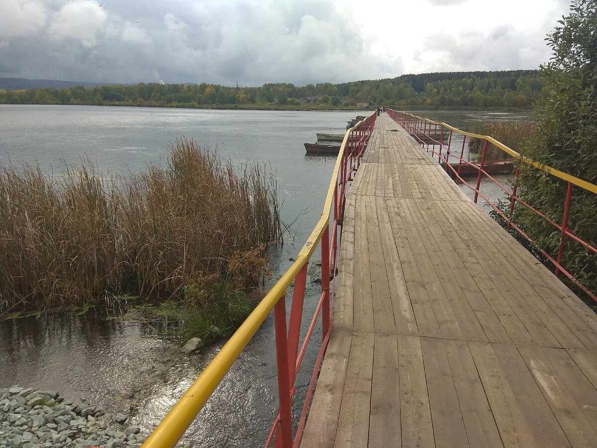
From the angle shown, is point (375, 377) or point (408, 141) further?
point (408, 141)

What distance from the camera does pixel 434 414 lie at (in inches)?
85.3

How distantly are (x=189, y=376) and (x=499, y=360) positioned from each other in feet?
12.1

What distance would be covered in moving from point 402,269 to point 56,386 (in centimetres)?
432

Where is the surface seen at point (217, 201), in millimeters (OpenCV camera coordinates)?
(-1536, -427, 7953)

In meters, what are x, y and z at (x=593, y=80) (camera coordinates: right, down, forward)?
(2.91, -1.41, 4.15)

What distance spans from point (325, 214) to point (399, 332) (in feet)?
3.38

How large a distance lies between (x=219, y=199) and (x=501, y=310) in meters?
5.69

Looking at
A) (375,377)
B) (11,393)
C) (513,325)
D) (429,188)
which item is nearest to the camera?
(375,377)

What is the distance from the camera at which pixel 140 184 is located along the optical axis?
8.36 meters

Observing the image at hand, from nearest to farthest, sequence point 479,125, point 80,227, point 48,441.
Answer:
point 48,441, point 80,227, point 479,125

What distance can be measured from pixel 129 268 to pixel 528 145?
6.35 metres

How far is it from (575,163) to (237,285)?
4.78 meters

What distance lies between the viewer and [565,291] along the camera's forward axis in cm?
362

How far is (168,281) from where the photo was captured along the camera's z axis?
7016mm

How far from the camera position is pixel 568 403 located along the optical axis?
2.26m

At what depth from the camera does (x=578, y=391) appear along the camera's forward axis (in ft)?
7.76

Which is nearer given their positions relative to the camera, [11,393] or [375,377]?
[375,377]

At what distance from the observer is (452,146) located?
101ft

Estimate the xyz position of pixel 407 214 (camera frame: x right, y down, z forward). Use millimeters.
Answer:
(1588, -142, 6152)

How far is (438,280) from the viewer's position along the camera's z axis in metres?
3.85

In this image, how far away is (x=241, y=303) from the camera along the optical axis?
6184mm
